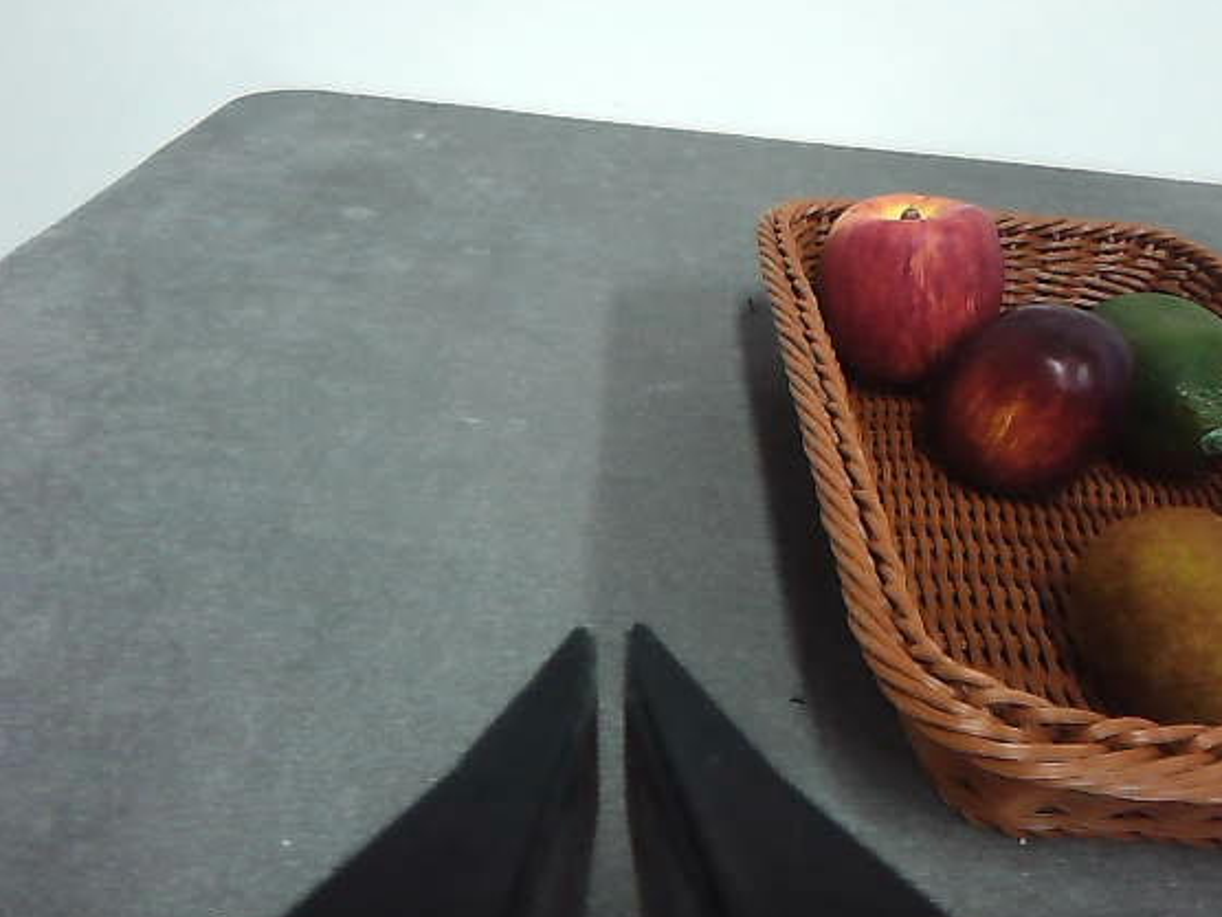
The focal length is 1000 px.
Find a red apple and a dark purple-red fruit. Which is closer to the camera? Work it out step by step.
Red apple: at (906, 280), depth ≈ 36.3 cm
Dark purple-red fruit: at (1031, 396), depth ≈ 31.8 cm
Compare the depths: 31.8 < 36.3
Answer: dark purple-red fruit
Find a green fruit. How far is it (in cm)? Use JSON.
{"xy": [1181, 379], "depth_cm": 33.7}
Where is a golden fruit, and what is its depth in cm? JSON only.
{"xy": [1190, 614], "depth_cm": 24.3}
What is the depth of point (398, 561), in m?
0.307
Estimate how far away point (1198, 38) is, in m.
0.670
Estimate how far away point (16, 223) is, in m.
0.750
